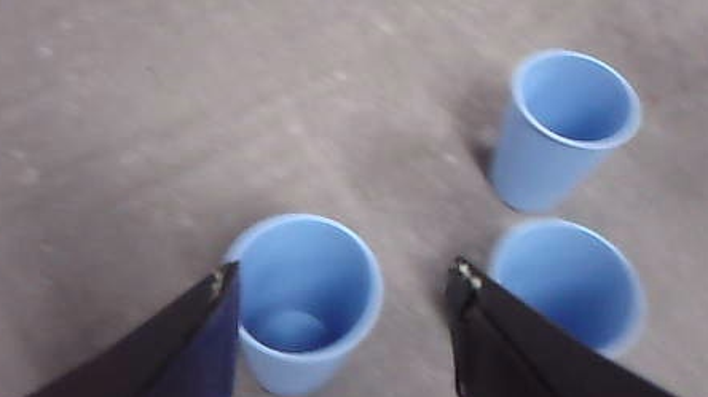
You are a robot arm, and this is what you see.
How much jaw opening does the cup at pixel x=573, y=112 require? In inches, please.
Close to 3 inches.
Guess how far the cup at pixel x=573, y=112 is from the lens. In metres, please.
It's 0.53 metres away.
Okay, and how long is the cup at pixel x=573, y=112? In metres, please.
0.12 metres or so.
